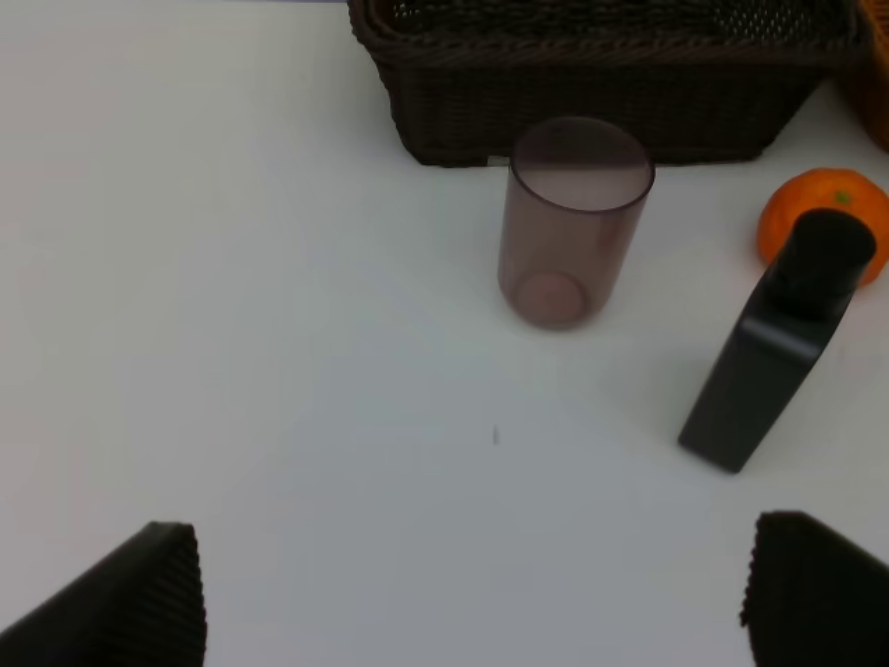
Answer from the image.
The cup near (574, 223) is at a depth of 15 inches.
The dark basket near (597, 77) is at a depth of 18 inches.
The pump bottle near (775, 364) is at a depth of 13 inches.
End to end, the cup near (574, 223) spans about 4 inches.
